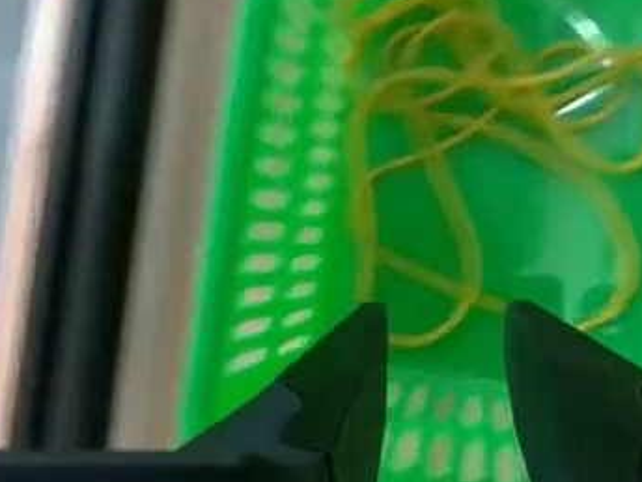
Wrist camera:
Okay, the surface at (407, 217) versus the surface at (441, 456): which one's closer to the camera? surface at (441, 456)
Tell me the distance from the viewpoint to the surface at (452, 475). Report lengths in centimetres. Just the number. 11.6
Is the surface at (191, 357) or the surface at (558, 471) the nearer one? surface at (558, 471)
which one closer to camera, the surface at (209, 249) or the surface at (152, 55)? surface at (209, 249)
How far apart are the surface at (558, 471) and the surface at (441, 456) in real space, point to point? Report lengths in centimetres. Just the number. 4.8
